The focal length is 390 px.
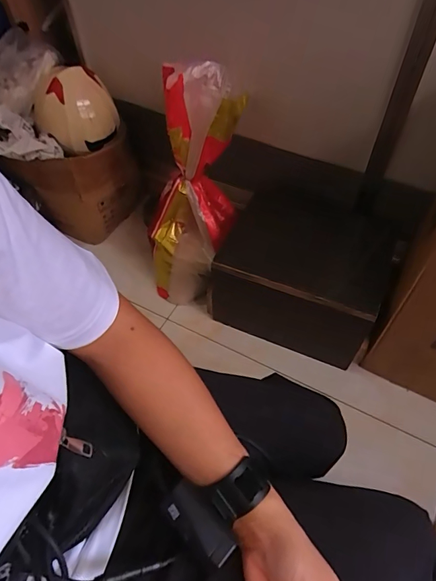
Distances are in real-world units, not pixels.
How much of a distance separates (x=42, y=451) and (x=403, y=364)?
0.928m

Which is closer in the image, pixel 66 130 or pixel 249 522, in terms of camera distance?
pixel 249 522

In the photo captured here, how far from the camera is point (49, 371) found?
31.8 centimetres

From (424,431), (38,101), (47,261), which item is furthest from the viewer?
(38,101)

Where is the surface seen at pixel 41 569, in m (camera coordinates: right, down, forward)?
(-0.128, 0.203, 0.285)

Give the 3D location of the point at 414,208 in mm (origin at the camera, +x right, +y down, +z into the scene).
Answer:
(516, -214, 1030)

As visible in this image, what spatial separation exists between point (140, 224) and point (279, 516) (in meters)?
1.142

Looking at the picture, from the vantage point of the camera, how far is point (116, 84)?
1220 mm

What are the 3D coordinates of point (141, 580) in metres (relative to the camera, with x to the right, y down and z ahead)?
(-0.062, 0.235, 0.317)

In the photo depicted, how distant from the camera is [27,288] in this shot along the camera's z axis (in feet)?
0.912

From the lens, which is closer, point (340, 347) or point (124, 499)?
point (124, 499)

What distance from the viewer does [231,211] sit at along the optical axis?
109.7 cm

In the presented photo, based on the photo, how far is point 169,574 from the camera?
33.0 cm

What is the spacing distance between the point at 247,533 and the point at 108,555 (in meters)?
0.120

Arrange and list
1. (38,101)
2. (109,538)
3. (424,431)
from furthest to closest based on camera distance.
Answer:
(38,101) → (424,431) → (109,538)

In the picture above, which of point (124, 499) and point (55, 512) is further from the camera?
point (124, 499)

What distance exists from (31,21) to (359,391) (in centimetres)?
148.2

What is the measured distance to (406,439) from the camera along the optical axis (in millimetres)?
965

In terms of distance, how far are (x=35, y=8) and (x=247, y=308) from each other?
3.677 feet

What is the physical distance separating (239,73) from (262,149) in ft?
0.703

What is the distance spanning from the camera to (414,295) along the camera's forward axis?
813mm

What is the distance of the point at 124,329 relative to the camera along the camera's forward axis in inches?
14.09

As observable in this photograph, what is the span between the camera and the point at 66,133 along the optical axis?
1.131 metres
